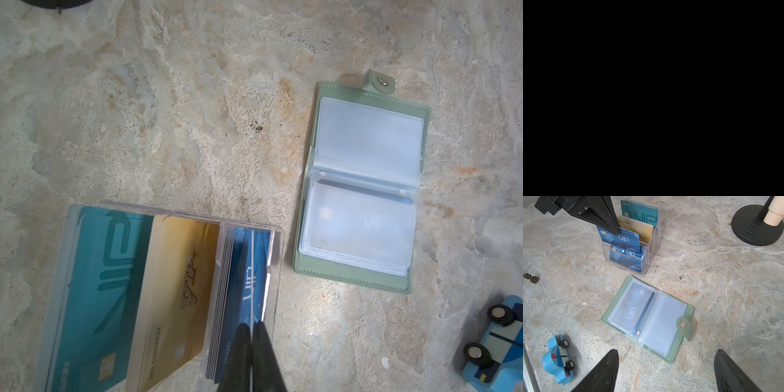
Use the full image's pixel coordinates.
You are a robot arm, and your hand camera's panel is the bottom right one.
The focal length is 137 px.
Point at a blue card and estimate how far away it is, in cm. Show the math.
Position in the image: (623, 240)
Opposite edges: (598, 231), (639, 245)
Apparent span = √((639 − 598)² + (245 − 231)²) = 43 px
True span ≈ 8.5 cm
Depth = focal length × true span / apparent span = 137 × 8.5 / 43 = 27.1 cm
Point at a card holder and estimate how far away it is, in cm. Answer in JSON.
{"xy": [610, 314], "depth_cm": 27.6}
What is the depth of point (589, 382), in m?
0.063
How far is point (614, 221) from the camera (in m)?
0.230
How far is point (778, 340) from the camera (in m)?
0.244
